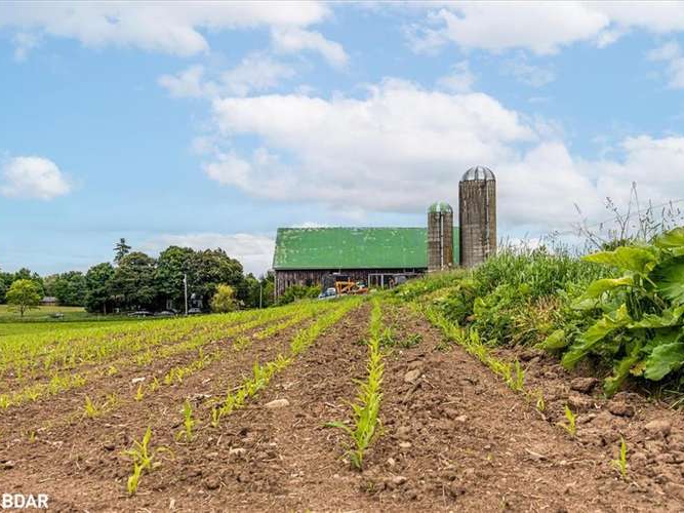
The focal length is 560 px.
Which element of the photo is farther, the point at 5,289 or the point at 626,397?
the point at 5,289

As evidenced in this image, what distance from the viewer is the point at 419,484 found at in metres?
2.52

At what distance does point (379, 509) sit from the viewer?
2.35 meters

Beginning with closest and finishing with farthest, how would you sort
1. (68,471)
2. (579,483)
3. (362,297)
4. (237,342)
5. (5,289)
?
(579,483) < (68,471) < (237,342) < (362,297) < (5,289)

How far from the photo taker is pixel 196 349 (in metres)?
8.17

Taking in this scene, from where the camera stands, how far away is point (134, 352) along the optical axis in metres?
9.11

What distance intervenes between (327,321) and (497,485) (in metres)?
7.36

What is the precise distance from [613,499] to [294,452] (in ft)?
5.12

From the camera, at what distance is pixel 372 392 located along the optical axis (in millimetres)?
3406

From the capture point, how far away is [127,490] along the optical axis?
273 cm

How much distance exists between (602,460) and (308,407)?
186 centimetres

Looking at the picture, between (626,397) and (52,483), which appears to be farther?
(626,397)

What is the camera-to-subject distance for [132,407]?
14.2 ft

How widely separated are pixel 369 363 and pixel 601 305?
6.64 ft

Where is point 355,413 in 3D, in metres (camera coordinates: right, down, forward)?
(0.08, 0.98, 3.46)

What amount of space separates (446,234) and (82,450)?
63.6 feet

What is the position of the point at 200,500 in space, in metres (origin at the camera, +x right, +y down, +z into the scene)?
(-0.64, 1.11, 2.56)

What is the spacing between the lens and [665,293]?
12.9 ft

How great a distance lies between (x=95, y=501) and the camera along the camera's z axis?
2630mm

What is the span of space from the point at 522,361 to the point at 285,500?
3.32 meters

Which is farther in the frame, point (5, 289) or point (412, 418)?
point (5, 289)

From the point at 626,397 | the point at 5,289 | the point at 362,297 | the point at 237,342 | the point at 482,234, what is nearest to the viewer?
the point at 626,397

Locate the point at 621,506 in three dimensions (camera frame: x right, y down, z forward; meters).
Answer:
(1.17, 1.04, 2.28)
